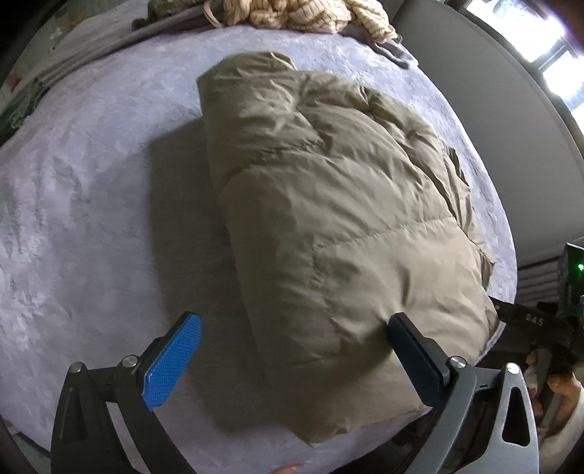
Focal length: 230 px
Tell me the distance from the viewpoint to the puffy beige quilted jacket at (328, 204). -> 124 mm
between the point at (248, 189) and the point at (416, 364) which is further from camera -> the point at (248, 189)
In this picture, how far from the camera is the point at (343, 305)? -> 111 mm
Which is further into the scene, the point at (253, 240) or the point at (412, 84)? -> the point at (412, 84)
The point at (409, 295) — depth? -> 122 mm
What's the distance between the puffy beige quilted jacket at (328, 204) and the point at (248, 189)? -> 50 mm
